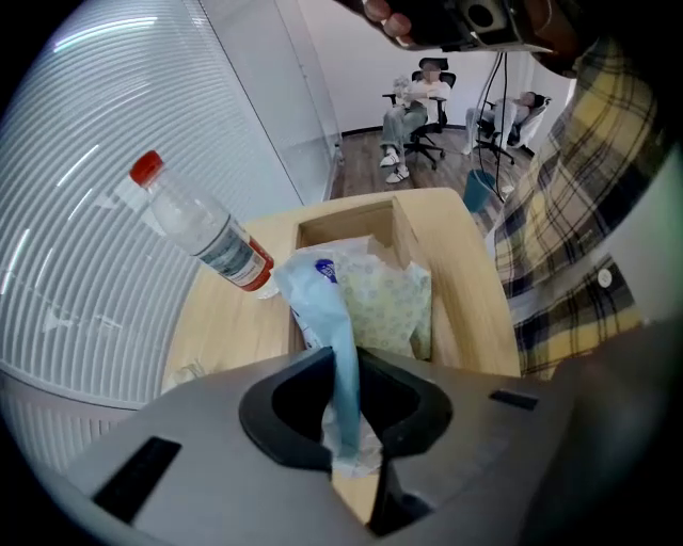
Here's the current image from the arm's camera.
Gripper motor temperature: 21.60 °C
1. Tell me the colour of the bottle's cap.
The bottle's cap is red.
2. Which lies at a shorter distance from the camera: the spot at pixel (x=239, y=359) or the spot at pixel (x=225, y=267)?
The spot at pixel (x=225, y=267)
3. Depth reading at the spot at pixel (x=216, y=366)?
7.4 in
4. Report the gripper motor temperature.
The gripper motor temperature is 21.60 °C.
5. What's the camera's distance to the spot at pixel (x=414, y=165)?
57.6 in
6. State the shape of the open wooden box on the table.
The open wooden box is rectangular.
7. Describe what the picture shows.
A gripper holds a light blue plastic packet over an open wooden box on a table, with a red-capped bottle beside it, a person in a plaid shirt on the right and two people seated in office chairs in the background.
